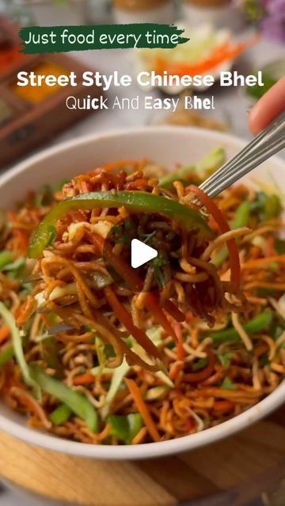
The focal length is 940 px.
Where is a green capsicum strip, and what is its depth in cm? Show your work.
Location: (117, 202)
Edges: (41, 222), (196, 211)
Apparent span = sqrt((196 - 41)**2 + (222 - 211)**2) = 155 px
True span ~ 6.4 cm
Depth = focal length * true span / apparent span = 940 * 6.4 / 155 = 38.8 cm
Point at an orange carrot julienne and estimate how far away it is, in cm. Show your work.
Location: (223, 230)
Edges: (191, 184), (240, 283)
Apparent span = sqrt((240 - 191)**2 + (283 - 184)**2) = 110 px
True span ~ 4.7 cm
Depth = focal length * true span / apparent span = 940 * 4.7 / 110 = 40.2 cm
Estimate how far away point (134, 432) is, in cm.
47.6
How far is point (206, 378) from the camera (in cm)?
48.8
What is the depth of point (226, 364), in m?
0.491
